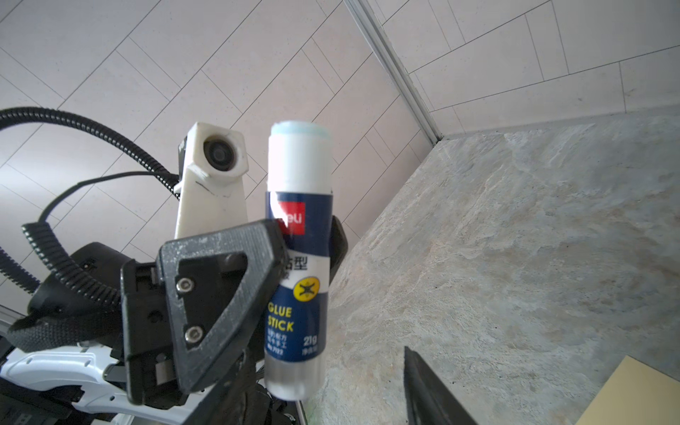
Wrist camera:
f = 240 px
If I drew a straight line from the spot at pixel (384, 97) to the uncapped blue-and-white glue stick located at (298, 294), how long would it be? -> Approximately 29.2 inches
Which is farther away in this picture, the spot at pixel (89, 411) or the spot at pixel (55, 61)? -> The spot at pixel (55, 61)
I'm trying to tell which is farther from the camera, the uncapped blue-and-white glue stick located at (298, 294) or the spot at pixel (248, 119). -> The spot at pixel (248, 119)
